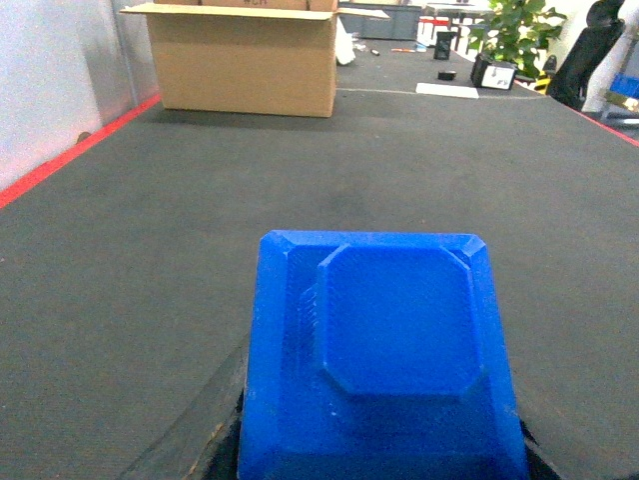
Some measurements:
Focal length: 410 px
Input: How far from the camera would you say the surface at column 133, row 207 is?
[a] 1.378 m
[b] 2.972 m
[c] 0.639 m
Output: [c] 0.639 m
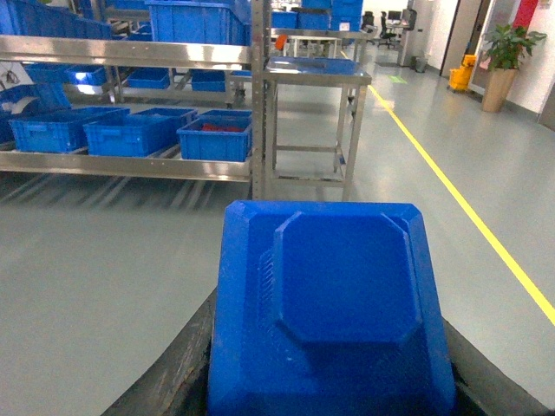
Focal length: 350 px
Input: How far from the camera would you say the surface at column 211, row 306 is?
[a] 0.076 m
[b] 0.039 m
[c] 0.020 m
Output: [a] 0.076 m
